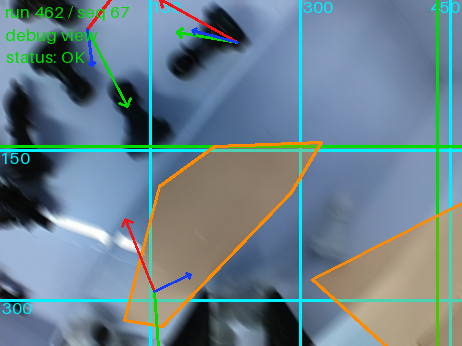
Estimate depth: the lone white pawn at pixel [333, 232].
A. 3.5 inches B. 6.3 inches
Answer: A
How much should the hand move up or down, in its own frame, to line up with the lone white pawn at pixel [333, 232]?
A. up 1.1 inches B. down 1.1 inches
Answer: A
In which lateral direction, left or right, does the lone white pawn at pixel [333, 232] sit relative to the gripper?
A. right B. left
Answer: A
